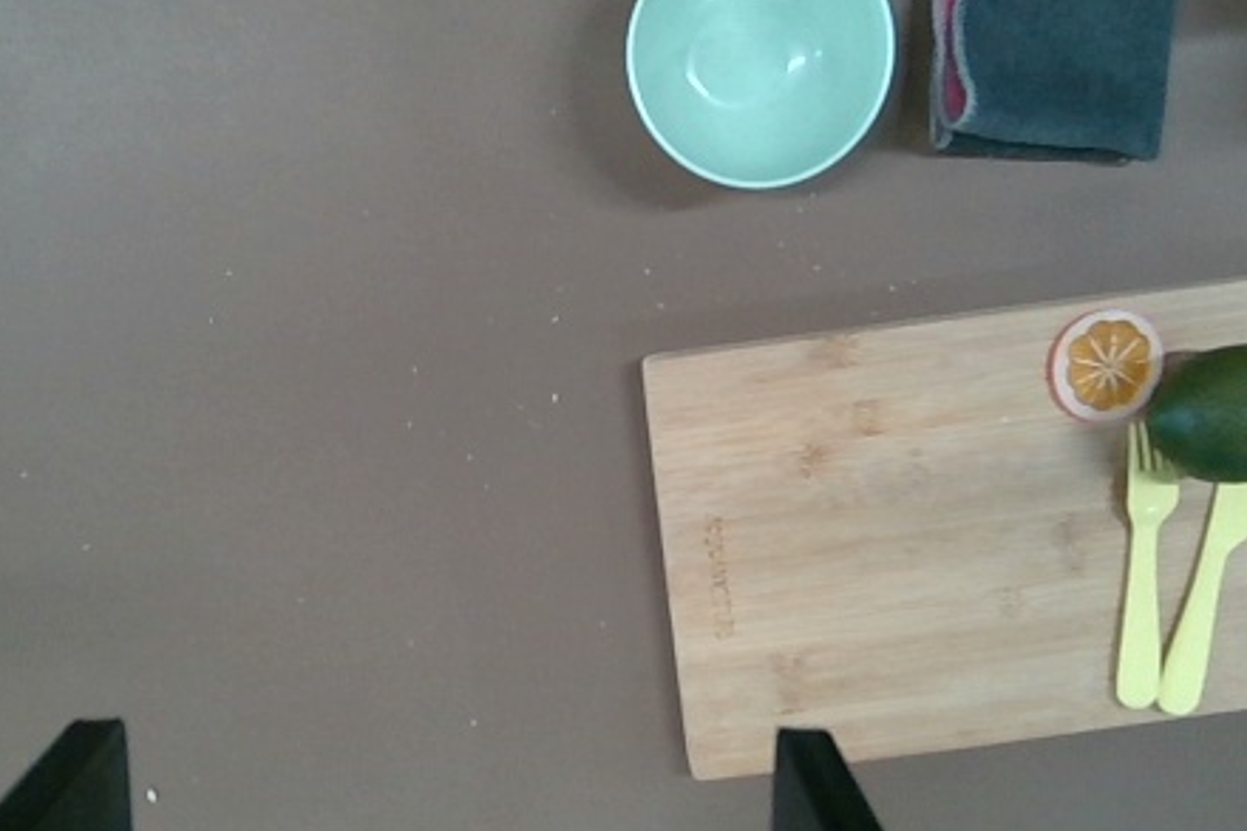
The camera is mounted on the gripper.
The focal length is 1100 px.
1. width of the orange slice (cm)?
5.6
